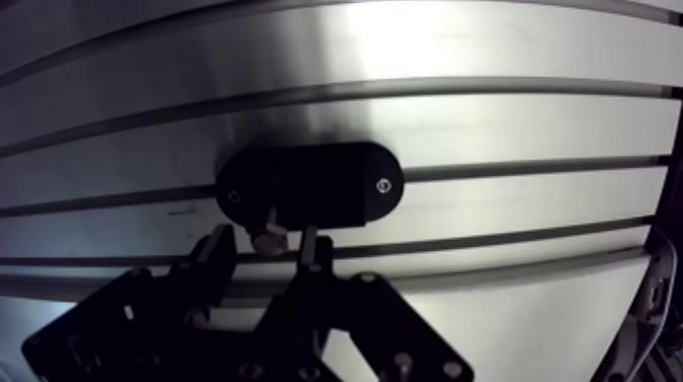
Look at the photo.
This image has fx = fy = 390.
Range to pixel (107, 188)?
8.7 inches

Need depth of pixel (135, 169) from the camera.
8.4 inches

Can you tell how far pixel (379, 162) is from the camera?
7.9 inches

Range to pixel (380, 37)?
7.0 inches

Distance of pixel (540, 147) from the lens?
8.0 inches

Where along the depth axis is pixel (567, 50), counting from the camera?
6.9 inches

Between pixel (379, 162) and pixel (540, 147), how far is it?
3.8 inches

What is the distance between the camera and pixel (342, 75)?
7.4 inches

